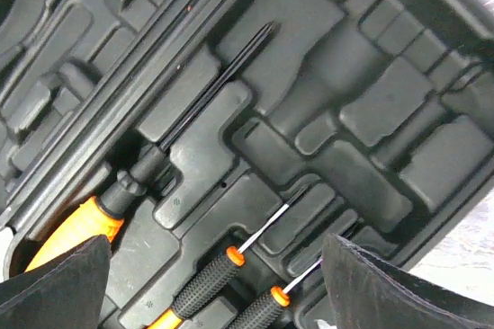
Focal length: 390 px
Would lifting the case seen at (x=14, y=80) straight up in the picture leave it on the left side of the image?
yes
Suppose the photo fades out column by column, beginning on the right. Is the case seen at (x=14, y=80) gone before the middle of the picture?
no
